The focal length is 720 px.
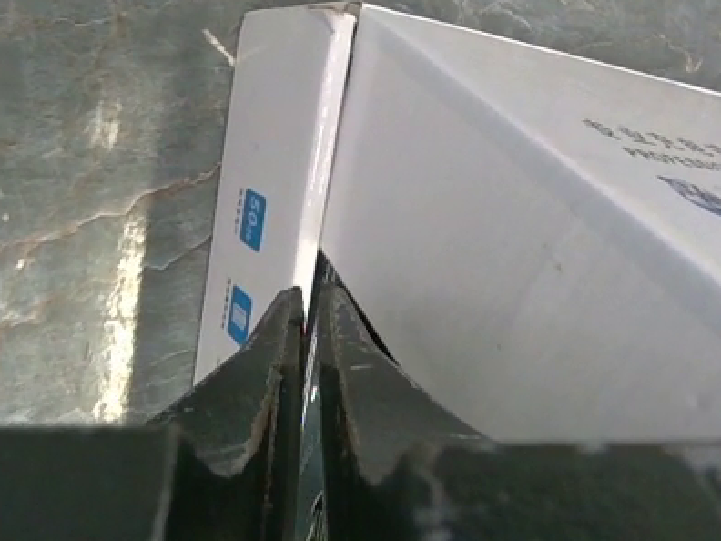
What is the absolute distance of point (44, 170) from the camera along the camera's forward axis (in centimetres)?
19.5

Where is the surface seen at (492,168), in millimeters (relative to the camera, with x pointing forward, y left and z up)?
(136, -25, 19)

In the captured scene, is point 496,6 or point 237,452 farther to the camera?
point 496,6

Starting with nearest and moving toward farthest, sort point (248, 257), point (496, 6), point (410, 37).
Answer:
1. point (410, 37)
2. point (248, 257)
3. point (496, 6)

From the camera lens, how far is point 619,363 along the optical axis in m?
0.11

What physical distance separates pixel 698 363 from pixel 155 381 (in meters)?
0.17

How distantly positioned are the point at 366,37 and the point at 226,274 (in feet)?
0.29

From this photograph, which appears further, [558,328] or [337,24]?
[337,24]

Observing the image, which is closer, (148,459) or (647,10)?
(148,459)

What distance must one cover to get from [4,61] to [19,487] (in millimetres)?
181

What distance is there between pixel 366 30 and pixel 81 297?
117 mm

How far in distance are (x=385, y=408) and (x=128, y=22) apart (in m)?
0.16

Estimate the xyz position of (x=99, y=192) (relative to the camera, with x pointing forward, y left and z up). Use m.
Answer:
(0.205, 0.077, 0.023)

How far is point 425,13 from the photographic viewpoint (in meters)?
0.25

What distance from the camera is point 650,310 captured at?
0.361 feet

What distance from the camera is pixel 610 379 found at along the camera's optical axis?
0.376 feet

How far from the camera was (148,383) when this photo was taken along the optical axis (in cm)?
23.3

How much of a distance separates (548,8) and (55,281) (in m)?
0.21

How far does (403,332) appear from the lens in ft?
0.52

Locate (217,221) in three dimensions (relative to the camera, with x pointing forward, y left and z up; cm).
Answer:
(22.4, 4.6, 1.6)

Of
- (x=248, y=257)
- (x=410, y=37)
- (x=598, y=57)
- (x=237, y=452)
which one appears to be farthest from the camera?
(x=598, y=57)

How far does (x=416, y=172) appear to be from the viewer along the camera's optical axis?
154 millimetres

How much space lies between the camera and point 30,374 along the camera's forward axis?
0.21 m
